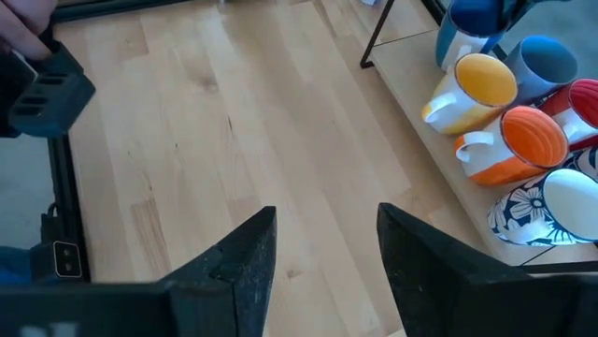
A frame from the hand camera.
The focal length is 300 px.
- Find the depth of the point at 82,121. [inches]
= 18.2
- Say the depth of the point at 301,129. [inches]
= 19.8
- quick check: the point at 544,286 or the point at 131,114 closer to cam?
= point at 544,286
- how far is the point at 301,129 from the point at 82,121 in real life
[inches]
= 13.3
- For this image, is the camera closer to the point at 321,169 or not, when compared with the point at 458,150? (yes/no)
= no
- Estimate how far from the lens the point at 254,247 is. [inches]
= 2.9
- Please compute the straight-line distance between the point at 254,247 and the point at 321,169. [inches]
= 16.1
